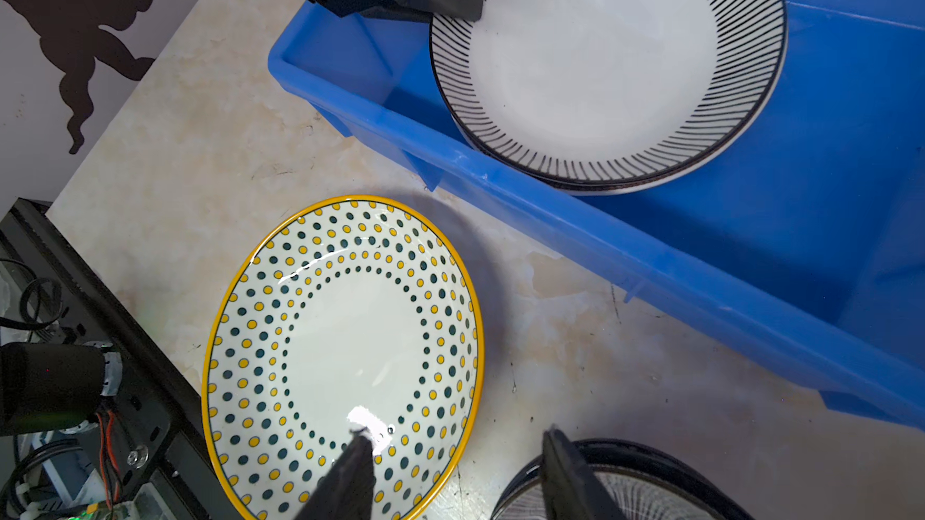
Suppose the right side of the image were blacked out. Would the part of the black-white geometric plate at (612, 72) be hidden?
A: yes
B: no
A
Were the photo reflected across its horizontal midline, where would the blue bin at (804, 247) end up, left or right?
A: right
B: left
A
